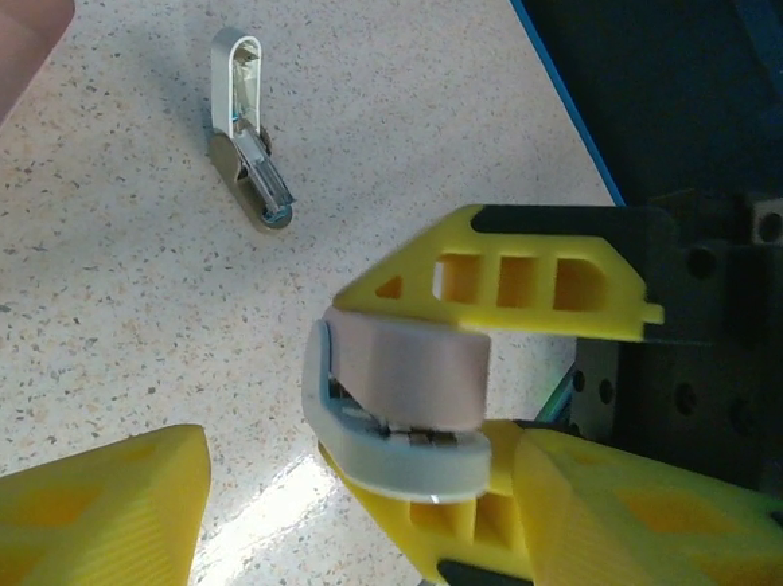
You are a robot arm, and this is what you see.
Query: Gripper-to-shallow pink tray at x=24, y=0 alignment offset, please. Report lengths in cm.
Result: left by 16.2, then up by 7.2
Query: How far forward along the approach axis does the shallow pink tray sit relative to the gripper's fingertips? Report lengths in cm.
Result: 20.8
